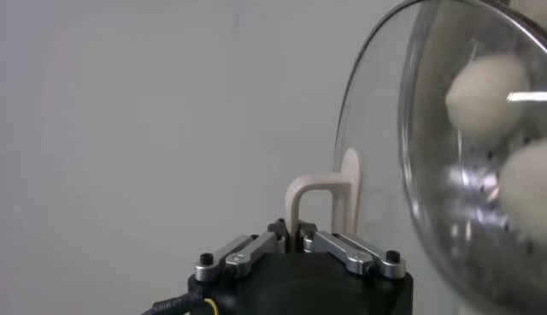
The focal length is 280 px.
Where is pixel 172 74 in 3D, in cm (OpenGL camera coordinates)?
(-20.3, 16.6, -54.6)

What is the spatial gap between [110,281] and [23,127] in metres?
0.388

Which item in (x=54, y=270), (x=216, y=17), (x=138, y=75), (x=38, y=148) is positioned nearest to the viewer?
(x=216, y=17)

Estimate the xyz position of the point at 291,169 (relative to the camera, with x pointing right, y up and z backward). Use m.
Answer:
(0.029, -0.017, -0.552)

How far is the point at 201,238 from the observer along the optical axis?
59.5 centimetres

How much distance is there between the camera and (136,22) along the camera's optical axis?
53.5 centimetres

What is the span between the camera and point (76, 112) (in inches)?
22.91

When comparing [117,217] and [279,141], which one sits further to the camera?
[117,217]

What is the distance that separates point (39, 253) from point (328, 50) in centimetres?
78.4

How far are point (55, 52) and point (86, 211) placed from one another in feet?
1.110

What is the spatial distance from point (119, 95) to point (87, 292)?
0.466 metres

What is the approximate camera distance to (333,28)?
0.501m

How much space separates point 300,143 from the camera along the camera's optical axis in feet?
1.778

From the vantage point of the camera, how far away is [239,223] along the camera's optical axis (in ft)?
1.905

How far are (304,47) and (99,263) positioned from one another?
64.6cm

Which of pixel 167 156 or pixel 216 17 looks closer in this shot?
pixel 216 17

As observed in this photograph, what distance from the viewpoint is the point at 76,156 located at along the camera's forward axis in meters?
0.599

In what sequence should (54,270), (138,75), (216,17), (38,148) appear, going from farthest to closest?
(54,270), (38,148), (138,75), (216,17)

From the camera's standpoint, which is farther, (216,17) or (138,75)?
(138,75)

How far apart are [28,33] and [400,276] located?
2.540 ft

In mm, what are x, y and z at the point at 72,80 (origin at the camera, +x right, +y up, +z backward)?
(-420, 163, -571)

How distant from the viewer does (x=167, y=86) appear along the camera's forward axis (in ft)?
1.807

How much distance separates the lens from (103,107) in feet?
1.876
